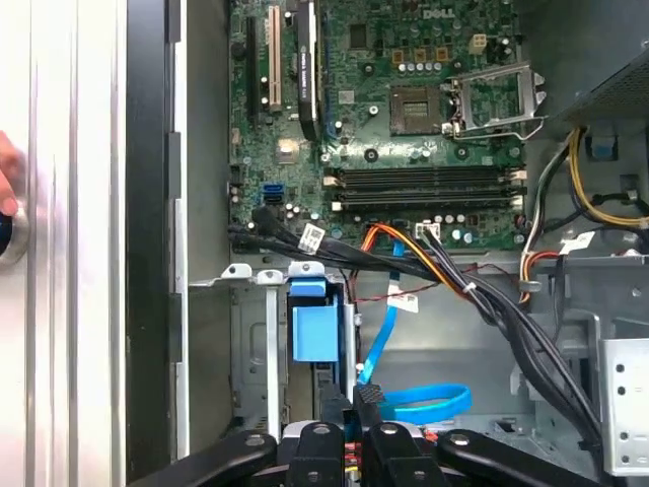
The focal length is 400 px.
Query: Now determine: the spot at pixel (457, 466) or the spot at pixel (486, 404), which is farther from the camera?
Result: The spot at pixel (486, 404).
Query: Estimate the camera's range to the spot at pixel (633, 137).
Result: 13.2in.
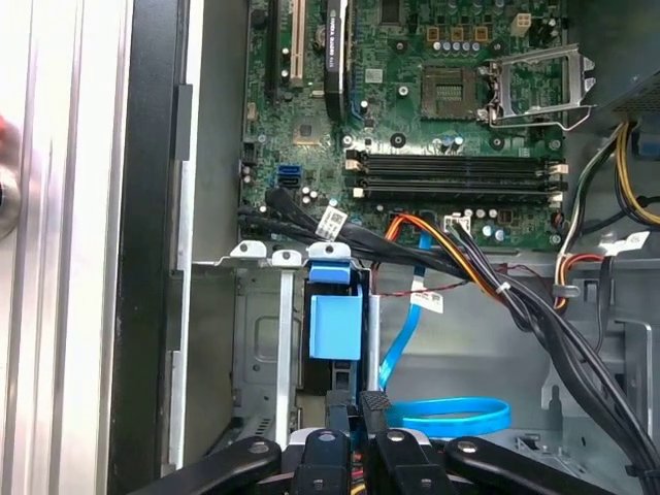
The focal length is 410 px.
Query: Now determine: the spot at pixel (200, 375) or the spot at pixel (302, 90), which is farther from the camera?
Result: The spot at pixel (302, 90).
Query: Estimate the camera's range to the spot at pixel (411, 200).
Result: 11.8in.
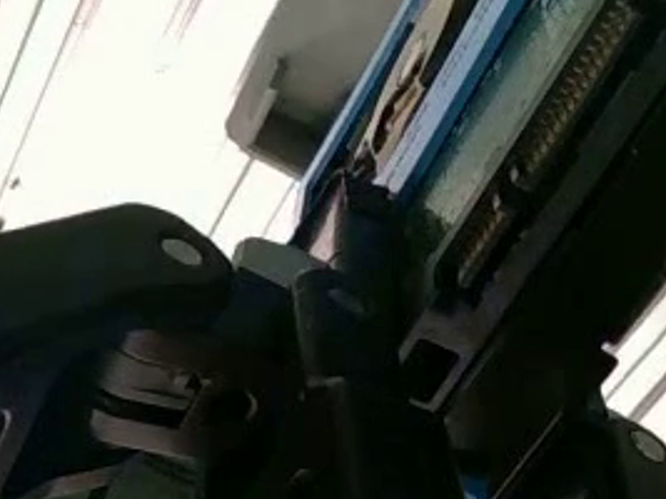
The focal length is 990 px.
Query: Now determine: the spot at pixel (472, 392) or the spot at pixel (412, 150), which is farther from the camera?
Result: The spot at pixel (412, 150).
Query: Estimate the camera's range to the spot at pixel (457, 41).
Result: 6.7in.
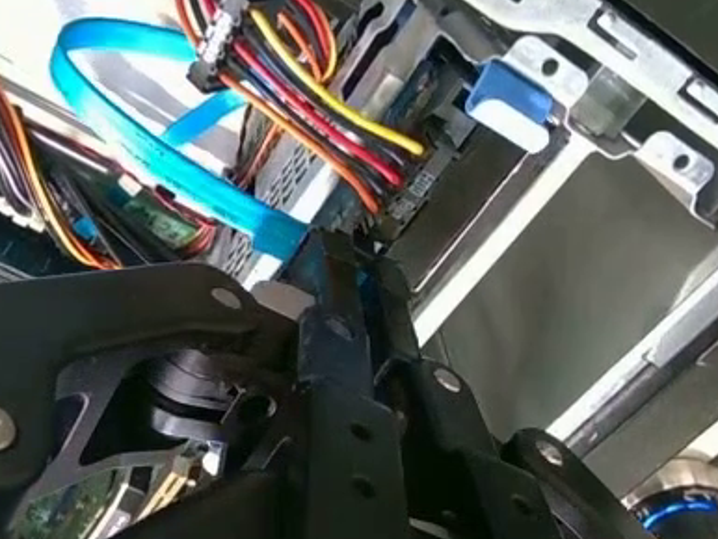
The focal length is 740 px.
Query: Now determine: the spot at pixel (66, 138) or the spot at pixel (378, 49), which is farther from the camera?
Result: The spot at pixel (66, 138).
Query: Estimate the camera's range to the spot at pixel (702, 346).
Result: 6.5in.
